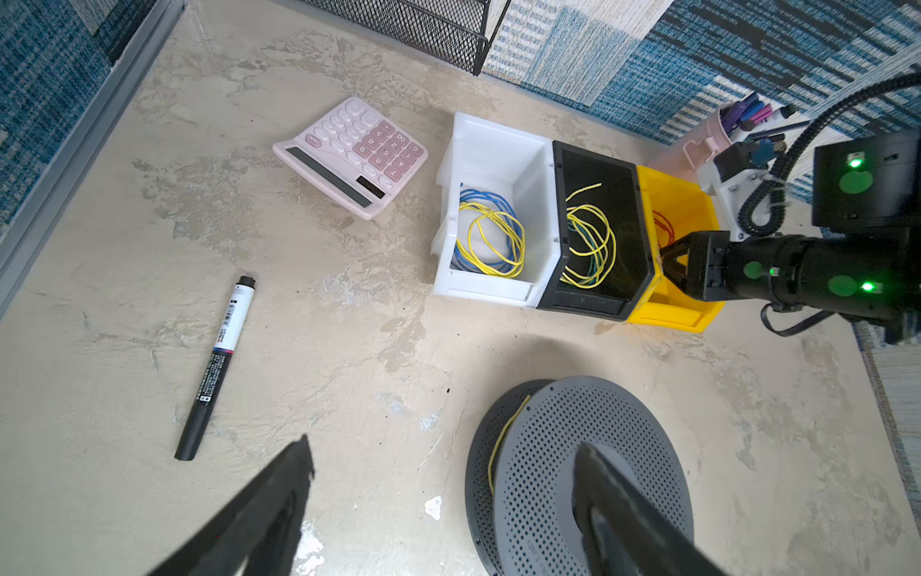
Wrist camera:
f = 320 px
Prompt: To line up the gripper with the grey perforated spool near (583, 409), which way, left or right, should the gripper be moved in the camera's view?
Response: Right.

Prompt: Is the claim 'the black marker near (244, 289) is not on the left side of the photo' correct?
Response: No.

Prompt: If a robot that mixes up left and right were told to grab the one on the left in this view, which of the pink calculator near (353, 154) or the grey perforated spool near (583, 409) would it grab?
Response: The grey perforated spool.

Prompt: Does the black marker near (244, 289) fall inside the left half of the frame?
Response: Yes.

